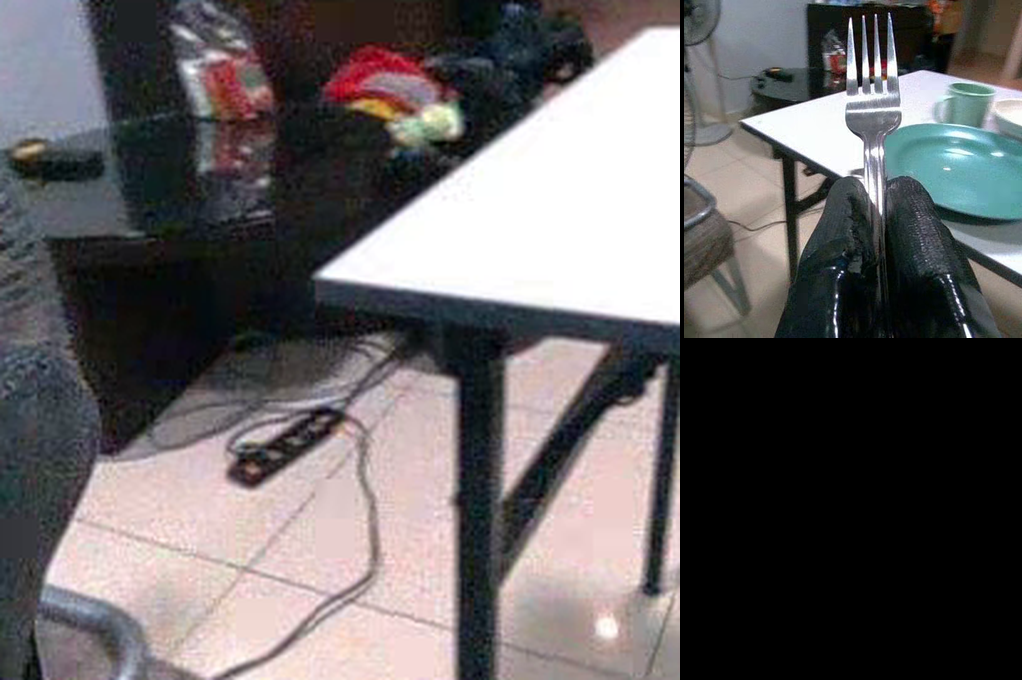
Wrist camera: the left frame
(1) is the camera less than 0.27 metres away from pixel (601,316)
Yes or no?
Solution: No.
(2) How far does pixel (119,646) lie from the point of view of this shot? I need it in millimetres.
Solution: Depth: 666 millimetres.
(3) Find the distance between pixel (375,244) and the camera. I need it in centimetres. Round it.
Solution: The camera is 56 centimetres from pixel (375,244).
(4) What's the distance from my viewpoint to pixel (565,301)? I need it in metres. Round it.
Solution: Roughly 0.47 metres from the viewpoint.
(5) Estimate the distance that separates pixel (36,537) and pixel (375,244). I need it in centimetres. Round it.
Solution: Close to 49 centimetres.
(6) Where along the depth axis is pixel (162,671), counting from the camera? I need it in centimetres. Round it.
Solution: 67 centimetres, roughly.
